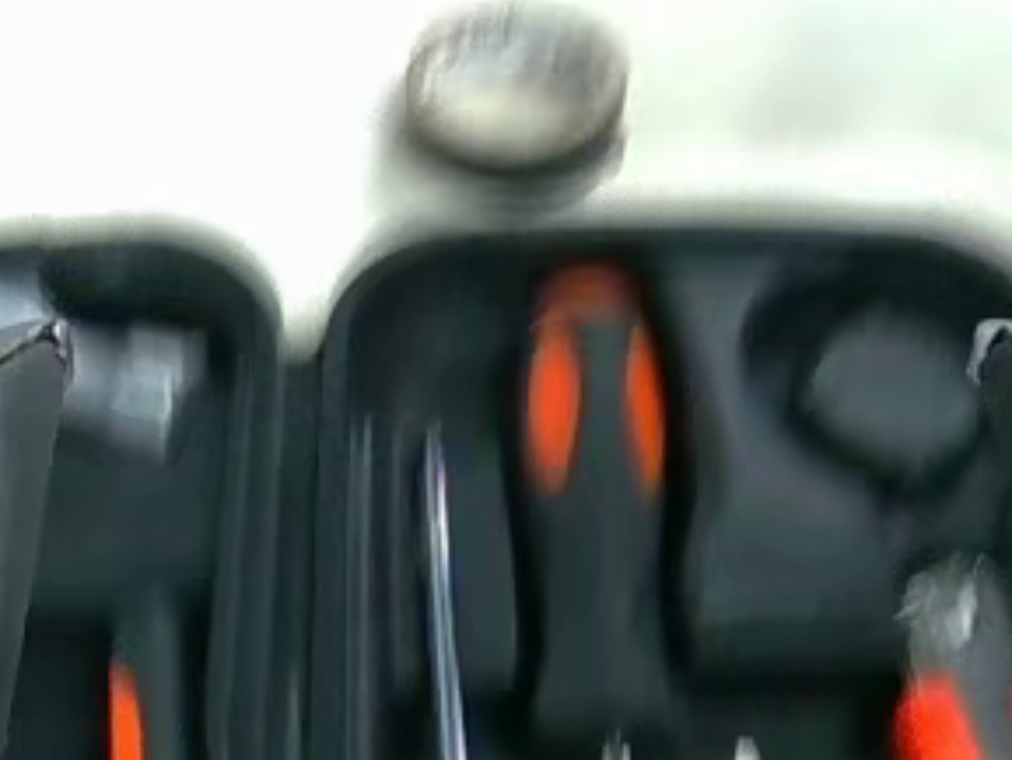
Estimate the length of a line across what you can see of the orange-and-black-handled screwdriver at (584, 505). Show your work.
Real size ≈ 2.3 cm
Edges: (521, 508), (665, 503)
Size in pixels = √((665 − 521)² + (508 − 503)²) = 144 px
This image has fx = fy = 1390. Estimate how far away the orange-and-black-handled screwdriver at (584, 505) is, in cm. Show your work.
Depth = focal length × real size / size in pixels = 1390 × 2.3 / 144 = 22.2 cm
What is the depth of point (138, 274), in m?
0.246
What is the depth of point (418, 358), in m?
0.240
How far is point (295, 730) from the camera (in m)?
0.192
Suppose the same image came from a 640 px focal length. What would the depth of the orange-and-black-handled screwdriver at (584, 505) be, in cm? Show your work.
Depth = focal length × real size / size in pixels = 640 × 2.3 / 144 = 10.2 cm
